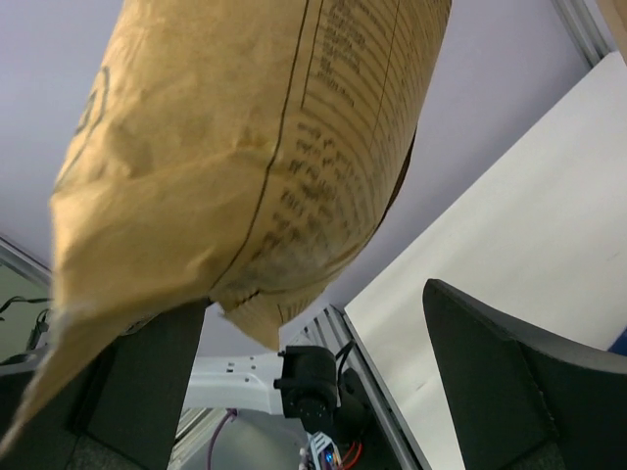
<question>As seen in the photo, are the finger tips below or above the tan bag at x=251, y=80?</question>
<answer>Below.</answer>
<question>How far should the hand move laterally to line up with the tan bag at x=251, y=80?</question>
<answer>1.1 centimeters left.</answer>
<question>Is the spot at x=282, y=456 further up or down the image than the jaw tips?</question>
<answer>Down.</answer>
